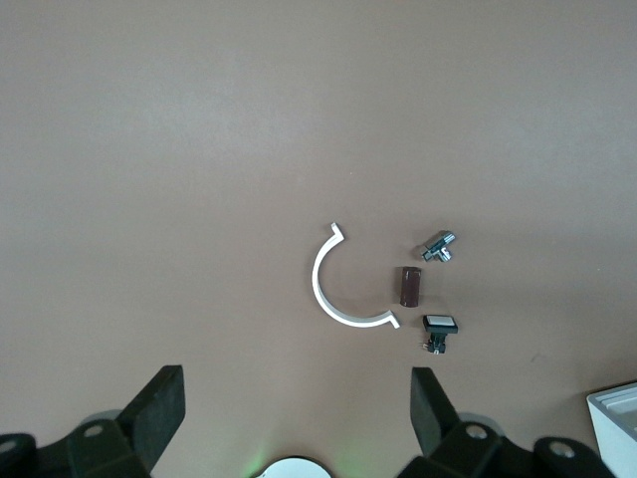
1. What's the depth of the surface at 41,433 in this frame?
29.2 inches
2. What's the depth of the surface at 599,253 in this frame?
24.2 inches
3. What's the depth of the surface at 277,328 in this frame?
26.4 inches
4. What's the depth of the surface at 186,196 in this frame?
25.0 inches
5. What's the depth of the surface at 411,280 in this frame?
24.4 inches
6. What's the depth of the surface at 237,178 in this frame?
24.6 inches
